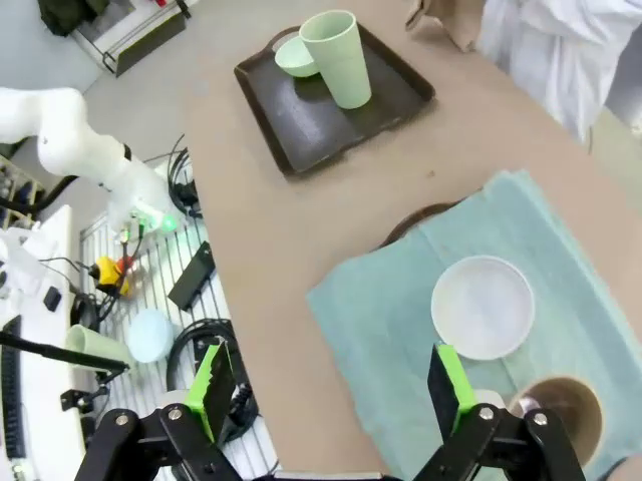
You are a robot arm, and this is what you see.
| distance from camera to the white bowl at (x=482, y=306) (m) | 0.384 |
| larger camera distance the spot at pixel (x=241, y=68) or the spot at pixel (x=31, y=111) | spot at pixel (x=241, y=68) |
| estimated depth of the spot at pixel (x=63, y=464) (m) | 0.592 |
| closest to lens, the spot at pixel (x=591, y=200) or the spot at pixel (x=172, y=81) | spot at pixel (x=591, y=200) |
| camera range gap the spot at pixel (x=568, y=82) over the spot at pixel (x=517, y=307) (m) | 0.176 |
